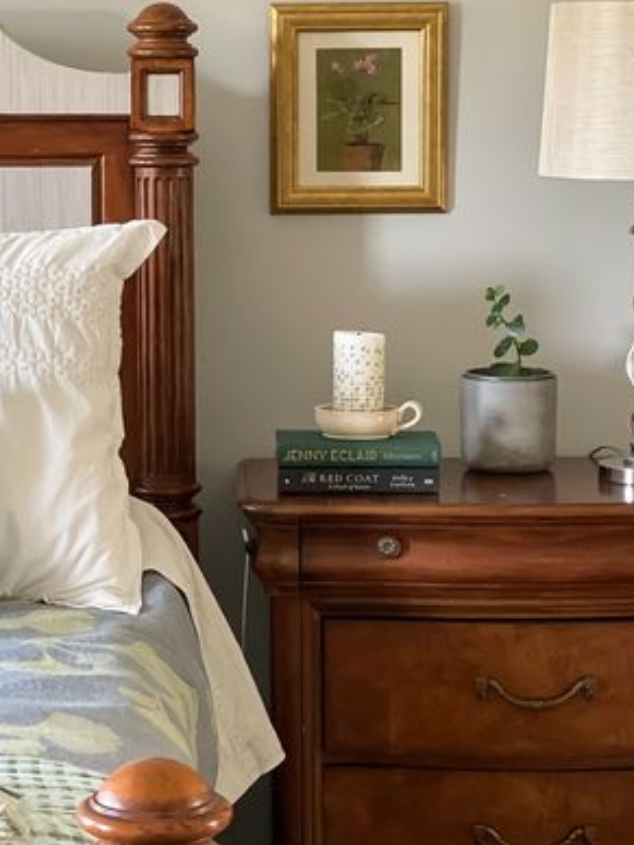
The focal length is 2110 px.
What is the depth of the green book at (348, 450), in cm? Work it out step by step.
Edge pixels: (275, 448), (440, 448)
Real size ~ 23.3 cm
Size in the image = 440 - 275 = 165 px
Depth = focal length * real size / size in the image = 2110 * 23.3 / 165 = 298.0 cm
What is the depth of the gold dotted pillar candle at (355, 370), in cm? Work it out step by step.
Edge pixels: (359, 331), (359, 411)
Real size ~ 11.8 cm
Size in the image = 411 - 331 = 80 px
Depth = focal length * real size / size in the image = 2110 * 11.8 / 80 = 311.2 cm
